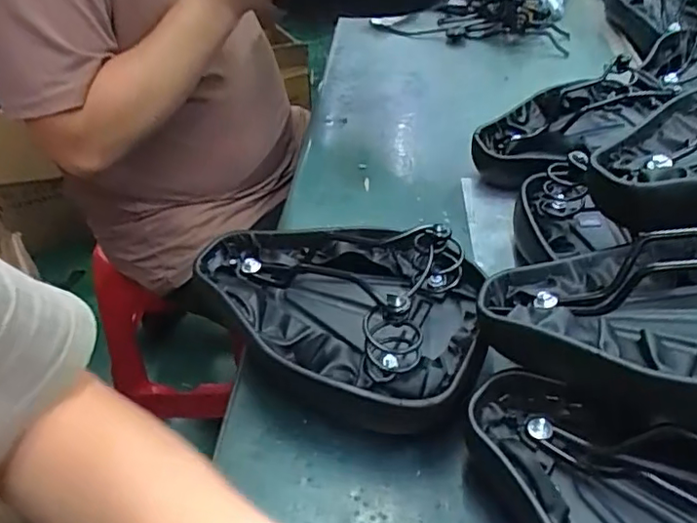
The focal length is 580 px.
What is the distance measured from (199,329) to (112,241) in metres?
0.61

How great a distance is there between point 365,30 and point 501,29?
24.6cm

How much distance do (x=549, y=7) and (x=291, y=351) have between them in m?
0.98

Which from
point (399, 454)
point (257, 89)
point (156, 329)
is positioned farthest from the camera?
point (156, 329)

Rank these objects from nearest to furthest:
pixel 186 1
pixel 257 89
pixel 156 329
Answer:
pixel 186 1 < pixel 257 89 < pixel 156 329

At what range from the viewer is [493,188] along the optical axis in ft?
2.39

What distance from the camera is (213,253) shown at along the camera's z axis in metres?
0.56

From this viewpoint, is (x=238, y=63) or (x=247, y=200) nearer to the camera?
(x=238, y=63)

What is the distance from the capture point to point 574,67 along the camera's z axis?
106.9 cm

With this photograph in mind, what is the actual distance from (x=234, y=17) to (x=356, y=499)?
53.1 cm

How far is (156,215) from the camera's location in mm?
852

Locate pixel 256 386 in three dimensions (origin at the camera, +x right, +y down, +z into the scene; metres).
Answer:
(-0.080, 0.109, 0.503)

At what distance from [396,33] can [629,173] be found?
71.3 centimetres

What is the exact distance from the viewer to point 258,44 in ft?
2.69

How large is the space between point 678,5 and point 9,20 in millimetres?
1088

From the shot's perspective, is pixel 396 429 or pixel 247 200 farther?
pixel 247 200

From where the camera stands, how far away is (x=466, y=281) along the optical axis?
20.92 inches

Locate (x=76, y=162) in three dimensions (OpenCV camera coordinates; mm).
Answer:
(-308, -112, 656)

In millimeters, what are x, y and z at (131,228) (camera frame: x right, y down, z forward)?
(-321, -48, 857)

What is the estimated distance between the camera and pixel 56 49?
1.943 ft

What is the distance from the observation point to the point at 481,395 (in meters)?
0.44

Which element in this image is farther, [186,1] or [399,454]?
[186,1]

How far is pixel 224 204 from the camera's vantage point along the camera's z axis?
871mm
